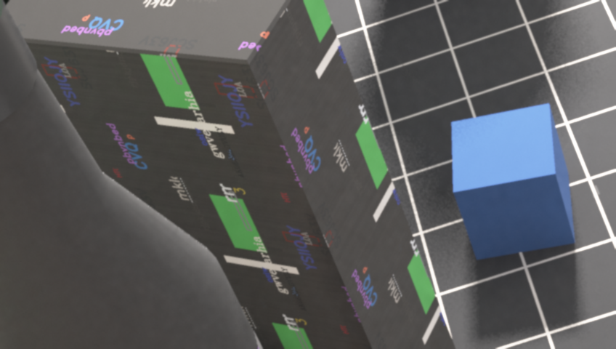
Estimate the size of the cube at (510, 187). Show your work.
Physical size ≈ 4.7 cm
Opposite edges: (497, 114), (523, 251)
Apparent size = √((523 - 497)² + (251 - 114)²) = 139 px
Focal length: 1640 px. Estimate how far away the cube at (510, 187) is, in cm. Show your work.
Distance = focal length × physical size / apparent size = 1640 × 4.7 / 139 = 55.5 cm
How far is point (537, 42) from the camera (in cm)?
62.8
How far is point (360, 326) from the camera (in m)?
0.476
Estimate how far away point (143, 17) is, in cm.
43.3
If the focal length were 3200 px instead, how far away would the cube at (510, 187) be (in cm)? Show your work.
Distance = focal length × physical size / apparent size = 3200 × 4.7 / 139 = 108.2 cm
